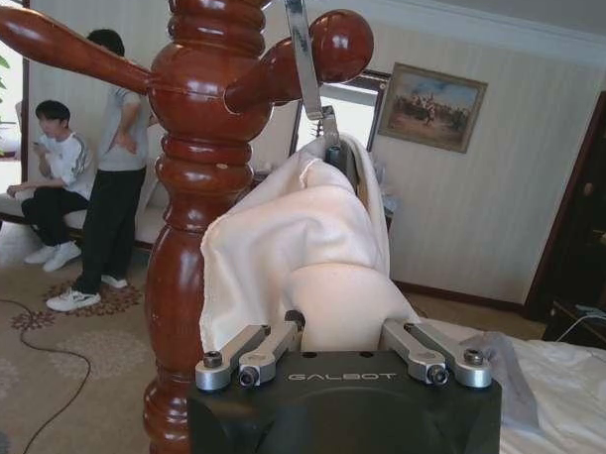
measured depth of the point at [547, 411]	4.1 feet
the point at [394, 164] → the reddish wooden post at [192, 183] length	11.0 feet
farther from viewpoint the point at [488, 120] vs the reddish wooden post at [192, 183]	the point at [488, 120]
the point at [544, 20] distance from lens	10.0 feet
